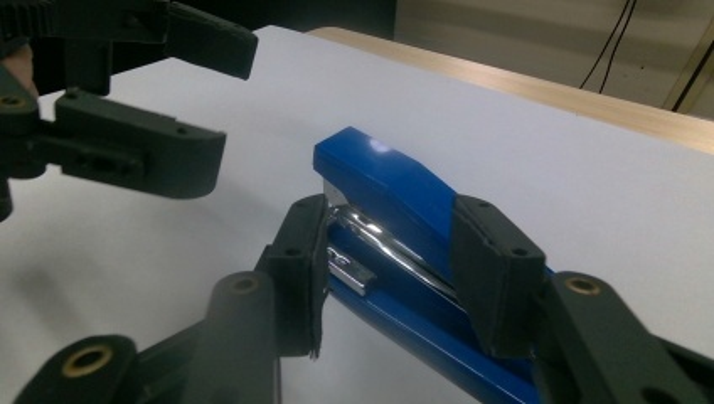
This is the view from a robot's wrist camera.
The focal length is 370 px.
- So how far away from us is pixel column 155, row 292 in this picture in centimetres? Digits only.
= 17.2
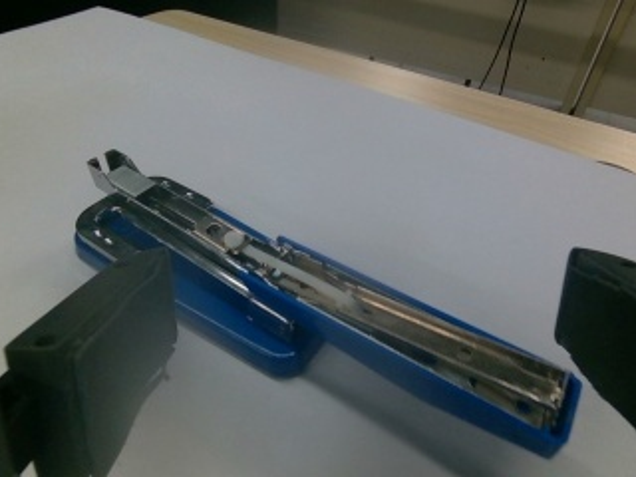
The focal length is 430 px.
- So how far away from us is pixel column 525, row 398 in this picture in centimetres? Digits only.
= 11.6
